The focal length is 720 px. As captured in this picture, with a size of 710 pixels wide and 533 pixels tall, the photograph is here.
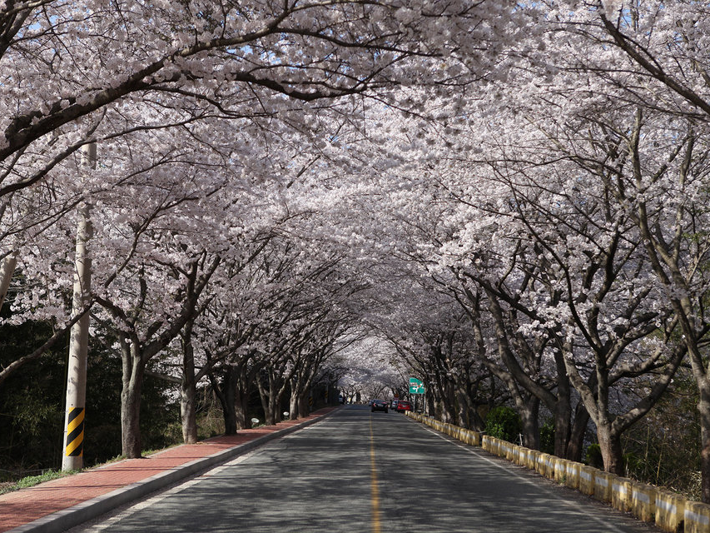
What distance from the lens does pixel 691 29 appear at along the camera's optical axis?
33.2 feet

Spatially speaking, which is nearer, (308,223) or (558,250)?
(558,250)

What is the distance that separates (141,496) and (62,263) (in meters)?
8.51

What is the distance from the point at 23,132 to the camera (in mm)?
6621

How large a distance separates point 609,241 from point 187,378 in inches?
581

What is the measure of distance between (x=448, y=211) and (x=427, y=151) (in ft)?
12.0

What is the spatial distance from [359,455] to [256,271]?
1059 centimetres

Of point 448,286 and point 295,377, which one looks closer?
point 448,286

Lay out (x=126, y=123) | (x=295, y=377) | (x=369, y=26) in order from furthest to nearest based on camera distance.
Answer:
(x=295, y=377)
(x=126, y=123)
(x=369, y=26)

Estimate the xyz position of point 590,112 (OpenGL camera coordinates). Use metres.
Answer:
(3.82, 2.49, -11.67)

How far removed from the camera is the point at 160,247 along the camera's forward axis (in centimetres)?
1952

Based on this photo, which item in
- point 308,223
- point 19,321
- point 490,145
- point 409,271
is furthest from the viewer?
point 409,271

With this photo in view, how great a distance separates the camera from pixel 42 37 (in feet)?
32.0

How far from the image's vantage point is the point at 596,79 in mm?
11962

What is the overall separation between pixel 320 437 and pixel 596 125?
19.6 m

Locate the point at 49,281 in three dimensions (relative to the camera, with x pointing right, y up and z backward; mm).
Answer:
(-7601, -362, -18011)

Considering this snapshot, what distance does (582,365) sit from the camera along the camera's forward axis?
27.3m

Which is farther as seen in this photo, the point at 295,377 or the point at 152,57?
the point at 295,377

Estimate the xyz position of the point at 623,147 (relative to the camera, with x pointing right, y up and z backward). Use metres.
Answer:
(5.28, 2.34, -14.18)

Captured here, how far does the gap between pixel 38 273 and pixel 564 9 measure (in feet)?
44.6

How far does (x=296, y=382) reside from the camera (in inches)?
2198

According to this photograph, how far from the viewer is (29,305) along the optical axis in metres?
19.5

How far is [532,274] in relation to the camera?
20416 mm
